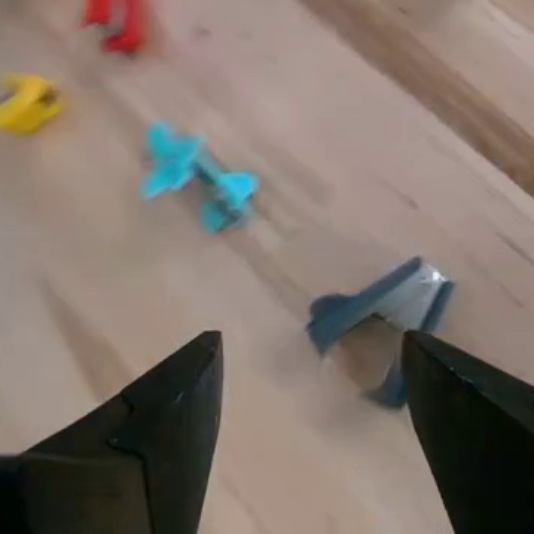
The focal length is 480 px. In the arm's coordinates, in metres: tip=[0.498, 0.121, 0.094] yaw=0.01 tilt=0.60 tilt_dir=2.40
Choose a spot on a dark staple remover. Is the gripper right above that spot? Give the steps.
Dark staple remover: pixel (408, 301)
Spot straight below the gripper: (401, 323)
Gap right in the image ≈ 0.003 m
Gap up in the image ≈ 0.008 m
Image right, in the arm's axes = (cos(yaw), sin(yaw)) = (cos(0.01), sin(0.01)) = (1.000, 0.010)
Image up, in the arm's axes = (-sin(yaw), cos(yaw)) = (-0.010, 1.000)
Move = gap right × image right + gap up × image up = 0.003 × (1.000, 0.010) + 0.008 × (-0.010, 1.000) = (0.003, 0.008) m
New position = tip + move = (0.498, 0.121) + (0.003, 0.008) = (0.501, 0.129) m
Distance to move = √(0.003² + 0.008²) = 0.009 m
Lined up (within 0.02 m)? 0.009 < 0.02, so yes
